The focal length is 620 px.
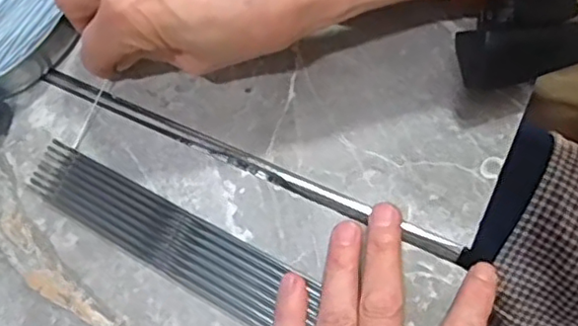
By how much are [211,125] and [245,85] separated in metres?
0.028

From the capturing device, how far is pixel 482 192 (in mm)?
309

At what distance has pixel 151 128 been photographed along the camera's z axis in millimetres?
329

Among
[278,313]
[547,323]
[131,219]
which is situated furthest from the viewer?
[547,323]

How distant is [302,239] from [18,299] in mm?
146

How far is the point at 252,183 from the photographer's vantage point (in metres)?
0.318

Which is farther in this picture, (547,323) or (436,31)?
(547,323)

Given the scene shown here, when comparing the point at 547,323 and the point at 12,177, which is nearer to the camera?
the point at 12,177

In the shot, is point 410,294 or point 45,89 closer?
point 410,294

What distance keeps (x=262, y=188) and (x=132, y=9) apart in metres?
0.112

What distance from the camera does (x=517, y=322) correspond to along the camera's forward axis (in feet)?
1.524

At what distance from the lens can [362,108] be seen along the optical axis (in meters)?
0.323

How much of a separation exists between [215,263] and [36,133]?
12.1 centimetres

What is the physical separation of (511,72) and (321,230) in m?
0.120

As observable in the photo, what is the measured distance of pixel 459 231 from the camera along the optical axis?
30.5 cm

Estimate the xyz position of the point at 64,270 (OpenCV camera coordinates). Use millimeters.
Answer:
(-114, 54, 313)

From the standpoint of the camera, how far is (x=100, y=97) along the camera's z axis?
335mm

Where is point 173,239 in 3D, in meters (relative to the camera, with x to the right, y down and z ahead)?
(-0.059, 0.039, 0.313)

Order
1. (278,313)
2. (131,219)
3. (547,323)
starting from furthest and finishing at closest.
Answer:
(547,323), (131,219), (278,313)

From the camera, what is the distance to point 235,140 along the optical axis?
324 mm

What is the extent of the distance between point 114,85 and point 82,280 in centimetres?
10.4

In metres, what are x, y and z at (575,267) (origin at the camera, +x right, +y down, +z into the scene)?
(0.206, 0.075, 0.444)

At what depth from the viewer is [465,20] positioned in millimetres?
331
